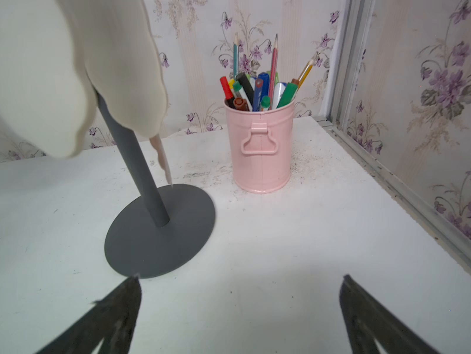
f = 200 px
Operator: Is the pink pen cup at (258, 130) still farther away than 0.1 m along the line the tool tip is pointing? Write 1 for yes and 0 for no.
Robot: 1
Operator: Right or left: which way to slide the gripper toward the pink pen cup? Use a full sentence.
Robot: Relative to the gripper, the pink pen cup is on the right.
